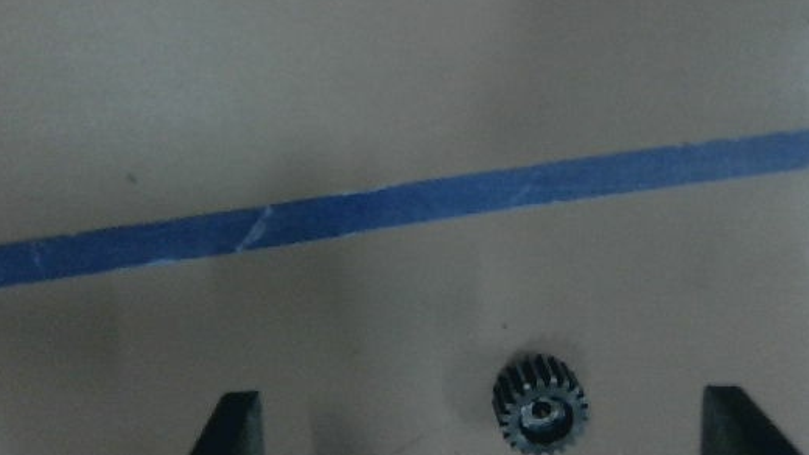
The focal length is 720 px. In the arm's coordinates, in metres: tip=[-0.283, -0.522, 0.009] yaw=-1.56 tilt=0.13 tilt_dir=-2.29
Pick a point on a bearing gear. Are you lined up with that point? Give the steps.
Bearing gear: pixel (540, 405)
Where the gripper would land: (465, 365)
Gap right in the picture ≈ 0.019 m
Gap up in the picture ≈ -0.011 m
Picture right, in the arm's axes = (cos(yaw), sin(yaw)) = (cos(-1.56), sin(-1.56)) = (0.011, -1.000)
Picture up, in the arm's axes = (-sin(yaw), cos(yaw)) = (1.000, 0.011)
Move = gap right · picture right + gap up · picture up = 0.019 · (0.011, -1.000) + (-0.011) · (1.000, 0.011) = (-0.011, -0.019) m
Goal = tip + move = (-0.283, -0.522) + (-0.011, -0.019) = (-0.294, -0.541) m
Length of the move = √((-0.011)² + (-0.019)²) = 0.022 m
Lined up (within 0.02 m)? 0.022 ≥ 0.02, so no
